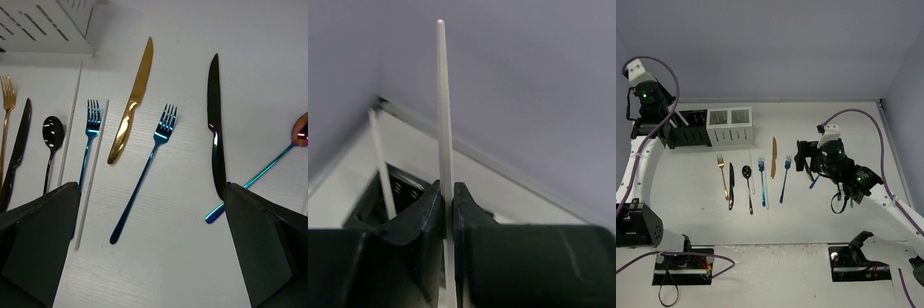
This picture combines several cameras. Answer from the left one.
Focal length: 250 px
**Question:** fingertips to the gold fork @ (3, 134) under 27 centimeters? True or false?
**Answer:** false

